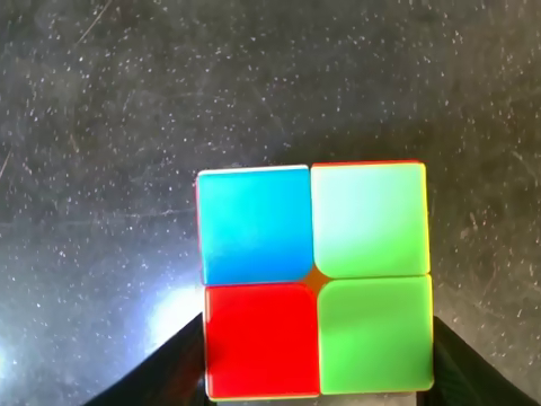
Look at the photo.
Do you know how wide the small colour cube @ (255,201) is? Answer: About 2.4 centimeters.
